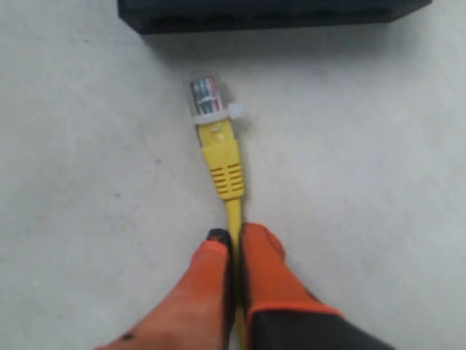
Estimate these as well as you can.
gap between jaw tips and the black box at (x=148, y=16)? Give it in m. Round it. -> 0.08 m
